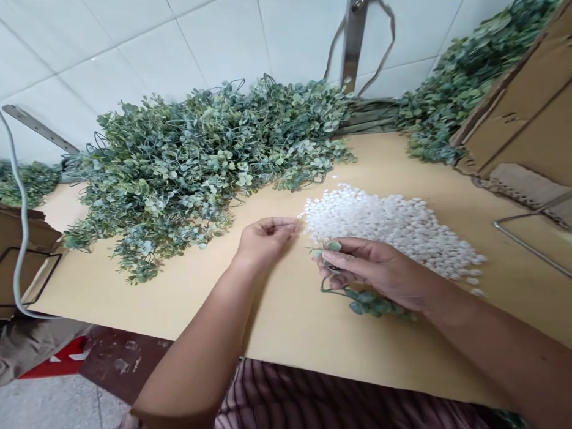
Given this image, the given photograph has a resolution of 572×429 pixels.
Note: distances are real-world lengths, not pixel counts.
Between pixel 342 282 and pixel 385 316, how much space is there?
0.067m

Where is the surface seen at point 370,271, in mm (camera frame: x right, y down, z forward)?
(72, 67, 188)

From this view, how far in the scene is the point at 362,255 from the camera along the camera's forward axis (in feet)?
0.718

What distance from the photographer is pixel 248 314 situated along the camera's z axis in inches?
8.77

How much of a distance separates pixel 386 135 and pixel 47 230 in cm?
88.2

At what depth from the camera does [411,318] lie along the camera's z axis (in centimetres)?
21.9

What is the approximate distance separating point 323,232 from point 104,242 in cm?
51.4

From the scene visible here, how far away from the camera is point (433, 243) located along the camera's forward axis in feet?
0.945

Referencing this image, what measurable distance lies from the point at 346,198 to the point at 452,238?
14.4cm

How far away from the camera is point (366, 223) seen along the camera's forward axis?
12.11 inches

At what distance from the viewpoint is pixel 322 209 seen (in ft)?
1.137

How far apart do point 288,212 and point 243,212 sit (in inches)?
3.52

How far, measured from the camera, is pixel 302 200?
1.221 ft

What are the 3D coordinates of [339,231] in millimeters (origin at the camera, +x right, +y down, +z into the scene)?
(75, 34, 309)

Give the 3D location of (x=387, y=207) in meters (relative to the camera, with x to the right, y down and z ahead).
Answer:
(0.147, -0.014, 0.329)

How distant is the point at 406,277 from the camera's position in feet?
0.597

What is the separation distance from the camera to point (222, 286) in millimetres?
210

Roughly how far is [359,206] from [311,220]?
0.076 metres
